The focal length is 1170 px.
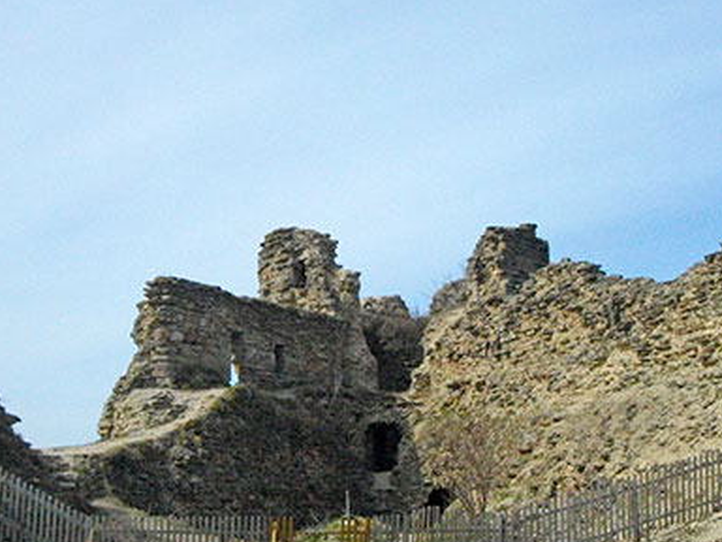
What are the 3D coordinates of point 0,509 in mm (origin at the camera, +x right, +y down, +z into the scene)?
(-5937, 3925, 19082)

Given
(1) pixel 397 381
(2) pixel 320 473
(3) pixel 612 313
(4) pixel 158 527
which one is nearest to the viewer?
(4) pixel 158 527

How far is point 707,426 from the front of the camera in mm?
21777

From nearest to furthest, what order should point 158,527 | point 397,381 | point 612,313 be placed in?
point 158,527, point 612,313, point 397,381

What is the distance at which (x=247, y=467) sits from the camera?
94.3 feet

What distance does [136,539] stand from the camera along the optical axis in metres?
19.5

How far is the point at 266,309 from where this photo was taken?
3236cm

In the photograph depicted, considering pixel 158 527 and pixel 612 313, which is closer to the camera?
pixel 158 527

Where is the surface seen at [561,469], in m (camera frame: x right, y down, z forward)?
(4.36, 4.32, 25.29)

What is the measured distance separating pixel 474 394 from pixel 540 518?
9.55 m

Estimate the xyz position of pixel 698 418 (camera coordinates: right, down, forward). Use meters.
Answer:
(6.42, 2.82, 22.19)

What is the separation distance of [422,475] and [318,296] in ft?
22.3

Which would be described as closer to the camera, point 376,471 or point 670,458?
point 670,458

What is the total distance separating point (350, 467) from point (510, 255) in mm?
7251

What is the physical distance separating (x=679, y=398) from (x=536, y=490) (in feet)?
14.4

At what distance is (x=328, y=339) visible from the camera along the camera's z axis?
3347cm

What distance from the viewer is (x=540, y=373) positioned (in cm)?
2758

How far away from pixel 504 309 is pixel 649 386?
5777mm

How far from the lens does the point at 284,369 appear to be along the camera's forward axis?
32348 millimetres

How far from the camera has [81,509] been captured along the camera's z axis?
2171cm

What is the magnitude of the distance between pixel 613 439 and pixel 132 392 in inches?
484

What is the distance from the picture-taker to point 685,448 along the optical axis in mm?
22011

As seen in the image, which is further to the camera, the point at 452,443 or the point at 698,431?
the point at 452,443
